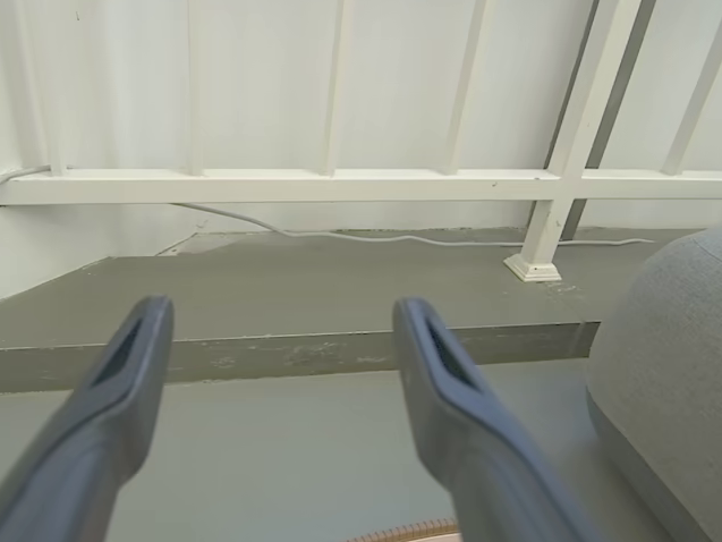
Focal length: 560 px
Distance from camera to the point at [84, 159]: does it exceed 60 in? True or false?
False.

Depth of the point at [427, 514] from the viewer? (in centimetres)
64.5 cm.

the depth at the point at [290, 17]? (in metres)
0.849 m.

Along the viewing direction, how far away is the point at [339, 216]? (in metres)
1.070 m.

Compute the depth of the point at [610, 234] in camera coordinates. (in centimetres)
123.5 cm.

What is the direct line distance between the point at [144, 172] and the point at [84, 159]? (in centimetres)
11.7 cm.

